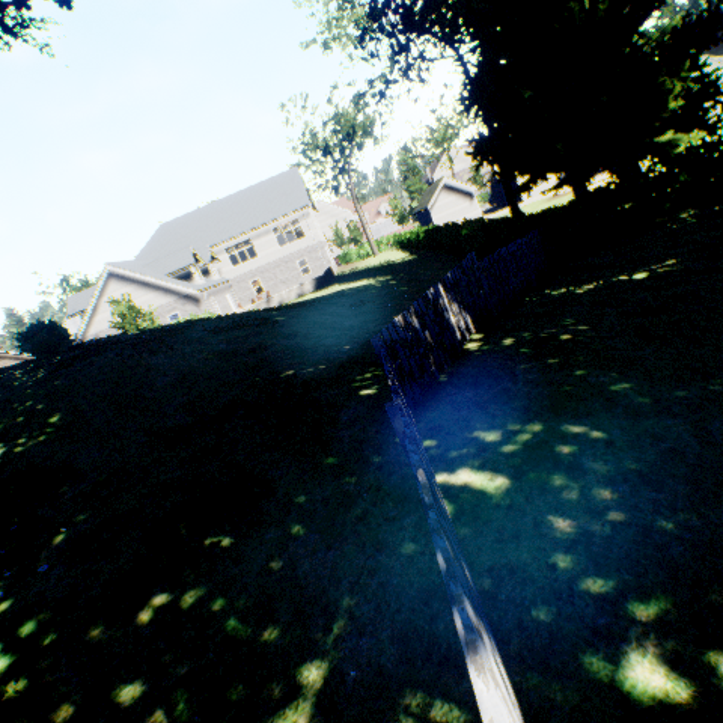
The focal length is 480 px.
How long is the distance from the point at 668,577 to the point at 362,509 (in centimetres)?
257

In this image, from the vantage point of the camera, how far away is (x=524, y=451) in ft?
15.3

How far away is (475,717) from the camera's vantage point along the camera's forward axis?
99.4 inches

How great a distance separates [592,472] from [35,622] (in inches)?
202

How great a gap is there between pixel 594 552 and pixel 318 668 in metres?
2.02

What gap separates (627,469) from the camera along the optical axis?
3.99m

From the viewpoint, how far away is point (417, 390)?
21.9 feet

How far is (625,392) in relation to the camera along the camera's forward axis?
522cm

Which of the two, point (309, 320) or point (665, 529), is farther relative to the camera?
point (309, 320)

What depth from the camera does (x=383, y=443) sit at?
19.1 feet

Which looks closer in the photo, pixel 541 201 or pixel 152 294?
pixel 152 294

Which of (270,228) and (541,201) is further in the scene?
(270,228)

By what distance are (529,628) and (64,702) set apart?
3350 mm

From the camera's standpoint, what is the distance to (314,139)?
64542 millimetres

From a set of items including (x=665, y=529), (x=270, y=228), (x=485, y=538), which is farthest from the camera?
(x=270, y=228)

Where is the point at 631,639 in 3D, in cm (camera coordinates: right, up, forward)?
(154, -158, 265)

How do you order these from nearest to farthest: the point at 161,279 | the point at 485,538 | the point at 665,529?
the point at 665,529 < the point at 485,538 < the point at 161,279

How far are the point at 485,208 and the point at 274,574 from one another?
74.2 meters

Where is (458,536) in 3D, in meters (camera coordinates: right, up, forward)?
(0.79, -1.42, 3.85)

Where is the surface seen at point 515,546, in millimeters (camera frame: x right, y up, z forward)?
(1165, -1385, 3552)

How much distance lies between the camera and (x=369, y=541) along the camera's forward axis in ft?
13.6

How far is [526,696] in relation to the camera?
2.53m

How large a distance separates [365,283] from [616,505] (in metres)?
27.1
